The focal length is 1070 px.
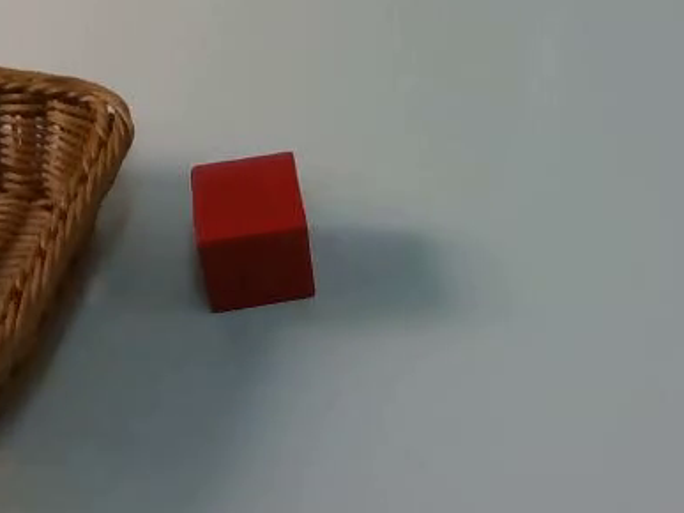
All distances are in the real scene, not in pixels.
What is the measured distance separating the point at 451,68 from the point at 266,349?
0.723 ft

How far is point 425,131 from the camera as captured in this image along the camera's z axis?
578mm

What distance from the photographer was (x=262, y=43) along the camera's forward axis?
2.097ft

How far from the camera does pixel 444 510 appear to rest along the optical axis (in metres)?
0.423

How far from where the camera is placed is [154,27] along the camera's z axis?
2.151ft

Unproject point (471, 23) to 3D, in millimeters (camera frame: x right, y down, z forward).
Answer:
(77, -138, 641)

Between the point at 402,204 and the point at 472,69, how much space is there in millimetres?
115

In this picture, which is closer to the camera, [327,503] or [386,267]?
[327,503]

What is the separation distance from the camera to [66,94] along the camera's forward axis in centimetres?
51.5

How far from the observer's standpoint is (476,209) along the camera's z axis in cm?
53.6

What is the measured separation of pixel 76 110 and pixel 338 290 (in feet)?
0.492

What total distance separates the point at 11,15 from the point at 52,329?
25.8 centimetres

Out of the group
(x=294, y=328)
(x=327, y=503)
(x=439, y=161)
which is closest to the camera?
(x=327, y=503)

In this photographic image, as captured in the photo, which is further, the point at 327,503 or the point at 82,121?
the point at 82,121

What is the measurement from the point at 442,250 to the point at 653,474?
0.149 metres

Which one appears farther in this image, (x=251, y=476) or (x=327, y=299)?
(x=327, y=299)

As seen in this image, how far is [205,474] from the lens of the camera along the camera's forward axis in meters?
0.441

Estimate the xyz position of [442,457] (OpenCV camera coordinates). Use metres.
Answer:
(0.041, 0.083, 0.439)

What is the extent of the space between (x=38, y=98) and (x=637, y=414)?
31.1 cm

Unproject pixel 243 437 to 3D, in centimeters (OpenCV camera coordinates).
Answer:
(-4.2, 7.6, 45.2)

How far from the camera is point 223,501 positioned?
0.432 m

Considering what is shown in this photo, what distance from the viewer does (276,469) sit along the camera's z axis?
1.446ft

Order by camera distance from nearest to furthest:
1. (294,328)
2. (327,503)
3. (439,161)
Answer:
(327,503) → (294,328) → (439,161)
